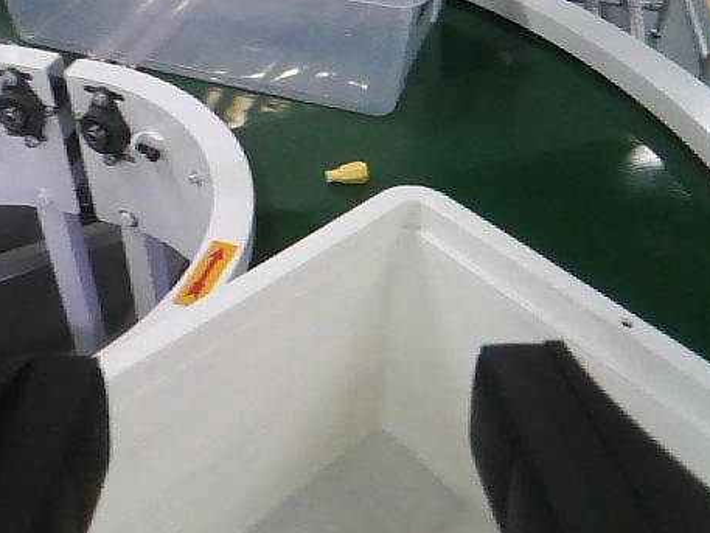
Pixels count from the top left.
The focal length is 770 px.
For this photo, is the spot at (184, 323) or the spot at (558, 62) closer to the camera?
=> The spot at (184, 323).
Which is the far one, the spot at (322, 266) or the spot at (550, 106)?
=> The spot at (550, 106).
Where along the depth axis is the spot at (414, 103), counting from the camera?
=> 94.9 centimetres.
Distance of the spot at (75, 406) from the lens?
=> 10.7 centimetres.
